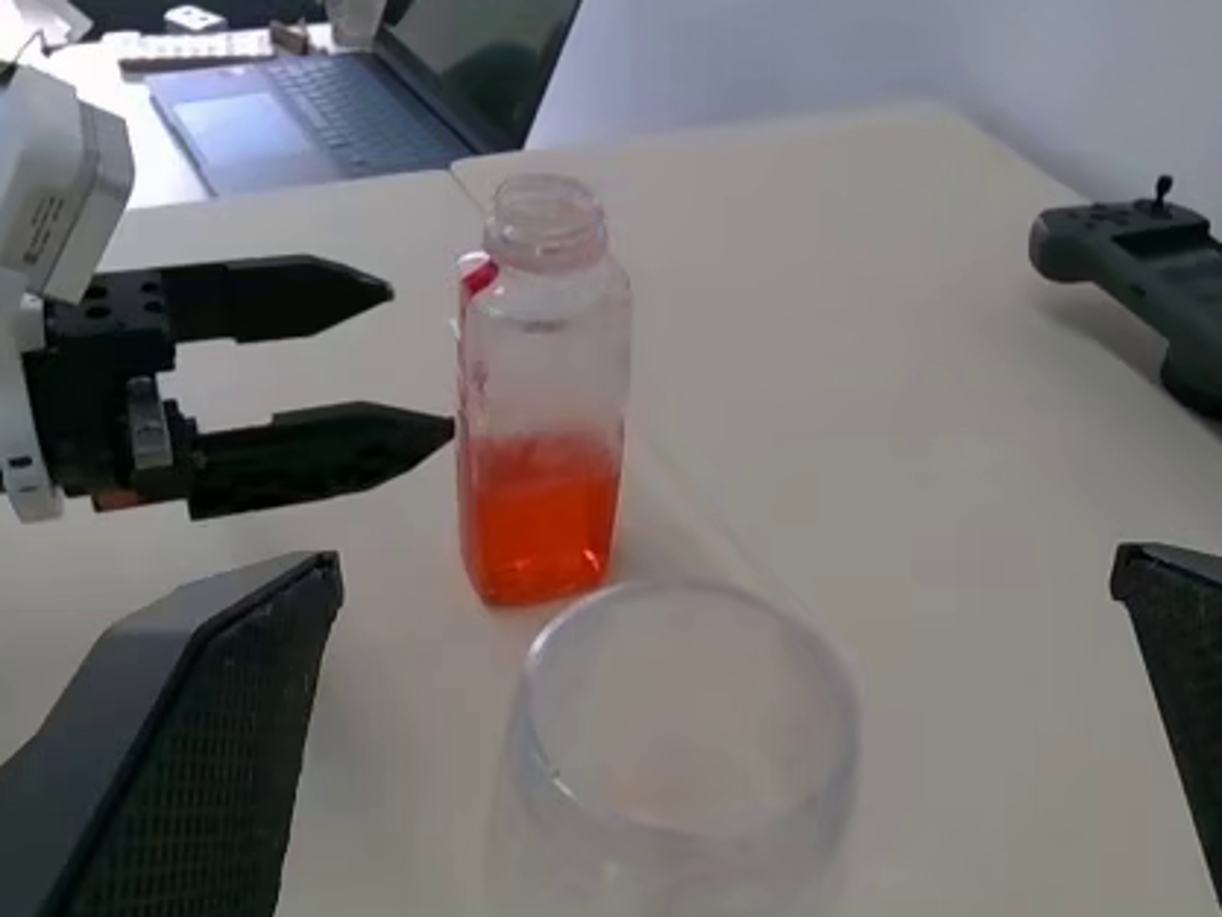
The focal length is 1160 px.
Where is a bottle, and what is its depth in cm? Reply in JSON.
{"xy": [549, 294], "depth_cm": 36.1}
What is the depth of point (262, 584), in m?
0.09
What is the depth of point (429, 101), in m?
1.14
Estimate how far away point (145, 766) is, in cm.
6.5
